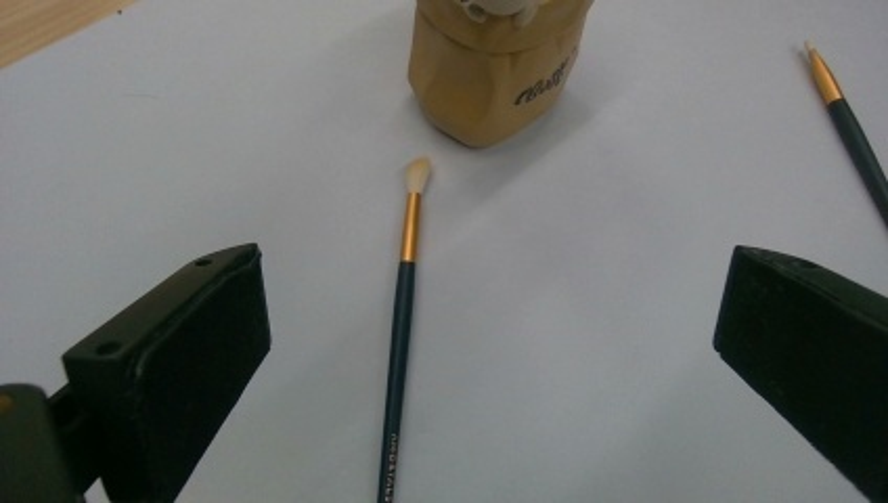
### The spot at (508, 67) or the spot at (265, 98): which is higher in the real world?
The spot at (508, 67).

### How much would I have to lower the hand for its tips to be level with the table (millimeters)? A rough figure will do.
88 millimeters.

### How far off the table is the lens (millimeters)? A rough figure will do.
195 millimeters.

